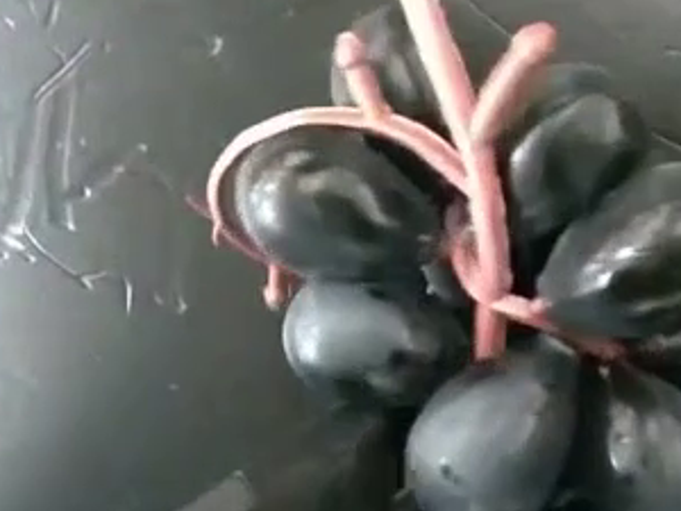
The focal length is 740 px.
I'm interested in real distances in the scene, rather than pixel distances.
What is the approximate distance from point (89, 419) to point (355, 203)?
0.084 meters

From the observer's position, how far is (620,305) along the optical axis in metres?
0.073

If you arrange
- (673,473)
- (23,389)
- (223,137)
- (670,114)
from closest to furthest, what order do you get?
(673,473) < (670,114) < (223,137) < (23,389)

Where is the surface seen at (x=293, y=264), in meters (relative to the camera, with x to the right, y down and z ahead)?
(-0.005, 0.001, 0.086)

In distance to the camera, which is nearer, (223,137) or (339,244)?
(339,244)

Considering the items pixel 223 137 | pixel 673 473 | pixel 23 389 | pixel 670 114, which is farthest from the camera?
pixel 23 389

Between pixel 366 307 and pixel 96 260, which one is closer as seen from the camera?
pixel 366 307

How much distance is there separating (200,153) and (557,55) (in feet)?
0.189

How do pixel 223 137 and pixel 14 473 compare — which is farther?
pixel 14 473

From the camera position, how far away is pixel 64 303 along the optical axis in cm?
13.7

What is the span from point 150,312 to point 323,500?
7.0 cm

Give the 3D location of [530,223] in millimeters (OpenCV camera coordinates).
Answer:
(21, -4, 80)

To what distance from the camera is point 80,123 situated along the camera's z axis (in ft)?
0.423

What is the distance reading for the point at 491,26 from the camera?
4.14 inches

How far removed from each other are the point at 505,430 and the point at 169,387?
2.97 inches

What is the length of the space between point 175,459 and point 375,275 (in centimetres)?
7.0

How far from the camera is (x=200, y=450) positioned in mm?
135

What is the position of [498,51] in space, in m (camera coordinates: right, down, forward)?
(0.023, -0.030, 0.106)

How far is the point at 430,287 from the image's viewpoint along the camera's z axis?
88mm

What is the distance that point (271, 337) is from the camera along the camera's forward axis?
4.96 inches

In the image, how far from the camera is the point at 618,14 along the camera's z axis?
0.100 m

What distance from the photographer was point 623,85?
101mm

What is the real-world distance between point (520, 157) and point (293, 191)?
25mm
